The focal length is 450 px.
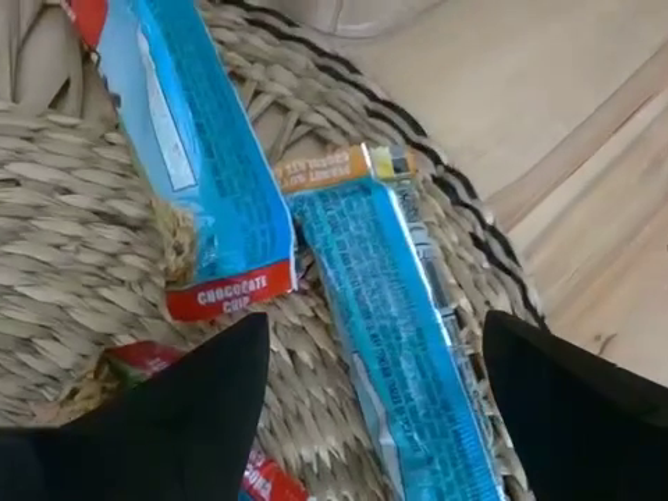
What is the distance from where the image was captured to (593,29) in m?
0.190

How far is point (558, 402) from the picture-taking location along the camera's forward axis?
2.95 inches

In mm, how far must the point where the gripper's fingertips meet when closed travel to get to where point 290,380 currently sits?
33

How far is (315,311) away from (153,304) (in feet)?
0.145

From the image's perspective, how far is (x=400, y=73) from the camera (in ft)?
0.529

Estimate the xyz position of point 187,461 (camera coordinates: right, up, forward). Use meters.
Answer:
(-0.020, -0.029, 0.062)

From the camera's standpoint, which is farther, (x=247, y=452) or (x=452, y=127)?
(x=452, y=127)

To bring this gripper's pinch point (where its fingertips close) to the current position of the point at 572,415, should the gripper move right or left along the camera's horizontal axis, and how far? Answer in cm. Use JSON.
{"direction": "right", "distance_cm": 2.7}

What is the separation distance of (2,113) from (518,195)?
6.45 inches

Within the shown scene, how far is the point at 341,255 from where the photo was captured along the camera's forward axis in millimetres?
121

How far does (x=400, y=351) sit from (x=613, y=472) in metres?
0.058

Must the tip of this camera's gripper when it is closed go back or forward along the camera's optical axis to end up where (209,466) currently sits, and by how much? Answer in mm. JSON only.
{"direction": "back", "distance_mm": 40}

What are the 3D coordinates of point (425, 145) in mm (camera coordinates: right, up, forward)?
(31, 35, 152)

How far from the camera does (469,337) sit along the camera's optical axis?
0.139 m

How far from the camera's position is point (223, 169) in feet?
0.365

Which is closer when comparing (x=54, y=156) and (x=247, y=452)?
(x=247, y=452)

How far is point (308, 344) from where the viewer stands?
0.421 feet

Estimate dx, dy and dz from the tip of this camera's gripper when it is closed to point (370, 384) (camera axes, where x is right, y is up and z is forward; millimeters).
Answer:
(-1, -16, 6)

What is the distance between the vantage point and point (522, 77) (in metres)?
0.175

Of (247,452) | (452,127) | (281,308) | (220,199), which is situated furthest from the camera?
(452,127)

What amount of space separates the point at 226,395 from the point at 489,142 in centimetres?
13.2

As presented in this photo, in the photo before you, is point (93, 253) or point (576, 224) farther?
point (576, 224)

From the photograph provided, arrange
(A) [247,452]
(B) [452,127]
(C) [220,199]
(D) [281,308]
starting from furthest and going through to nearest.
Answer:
(B) [452,127] > (D) [281,308] > (C) [220,199] > (A) [247,452]

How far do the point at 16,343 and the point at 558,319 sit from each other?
161 millimetres

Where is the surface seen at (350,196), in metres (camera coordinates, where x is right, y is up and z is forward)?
(0.004, 0.015, 0.124)

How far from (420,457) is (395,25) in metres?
0.145

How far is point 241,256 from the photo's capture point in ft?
0.371
